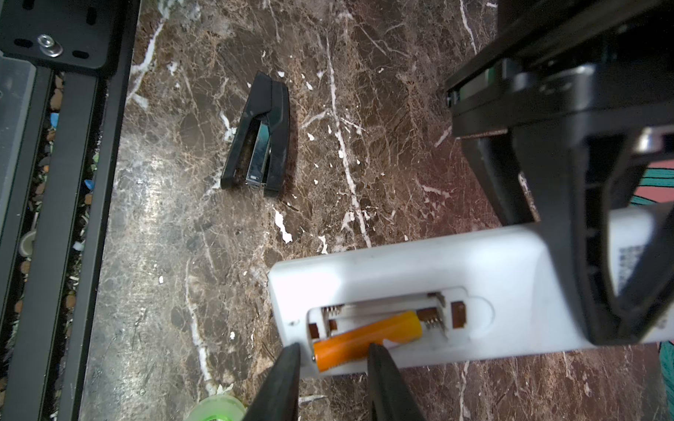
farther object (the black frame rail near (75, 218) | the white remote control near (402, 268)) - The black frame rail
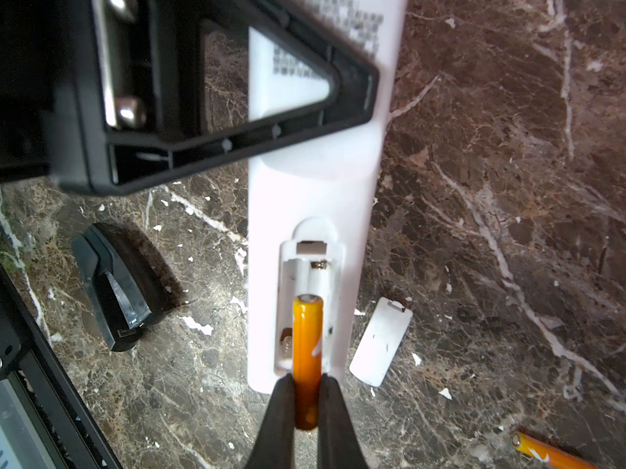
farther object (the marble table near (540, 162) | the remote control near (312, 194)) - The marble table
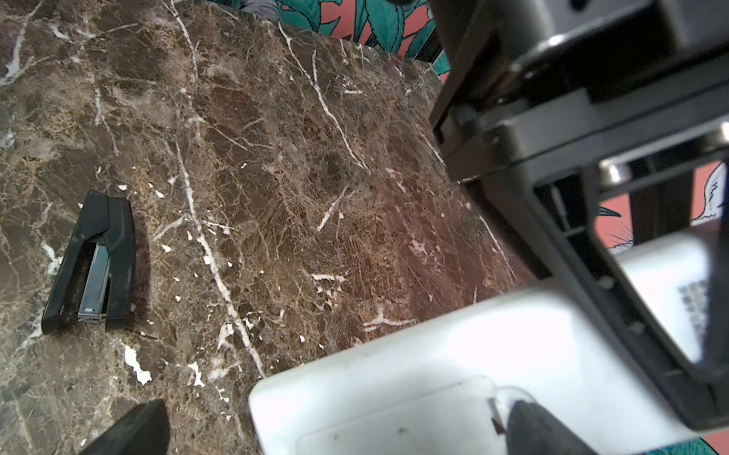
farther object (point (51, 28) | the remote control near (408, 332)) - Point (51, 28)
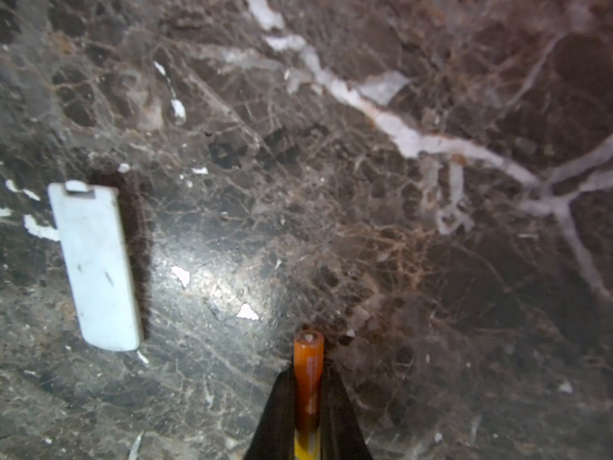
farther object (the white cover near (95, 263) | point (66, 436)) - Point (66, 436)
